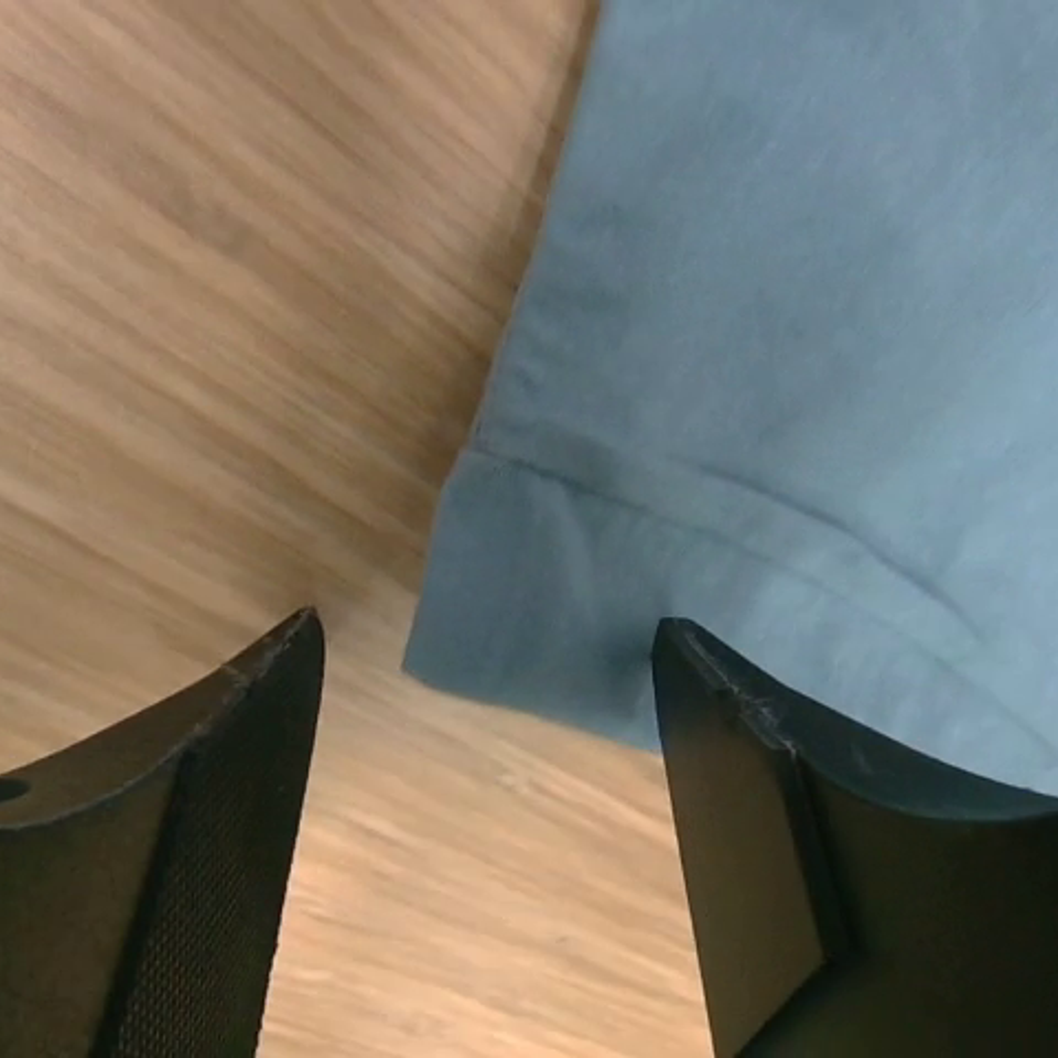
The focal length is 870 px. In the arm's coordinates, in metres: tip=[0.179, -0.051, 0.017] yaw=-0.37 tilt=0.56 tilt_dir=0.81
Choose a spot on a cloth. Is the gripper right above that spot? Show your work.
Cloth: at (851, 391)
Going straight down, the gripper lands at: (494, 639)
Error right in the image: about 0.066 m
Error up in the image: about 0.041 m
Image right, in the arm's axes = (cos(yaw), sin(yaw)) = (cos(-0.37), sin(-0.37)) = (0.932, -0.362)
Image up, in the arm's axes = (-sin(yaw), cos(yaw)) = (0.362, 0.932)
Move = error right * image right + error up * image up = 0.066 * (0.932, -0.362) + 0.041 * (0.362, 0.932) = (0.076, 0.014) m
Goal = tip + move = (0.179, -0.051) + (0.076, 0.014) = (0.255, -0.037) m
Distance to move = sqrt(0.076^2 + 0.014^2) = 0.077 m
Lined up (within 0.02 m)? 0.077 >= 0.02, so no
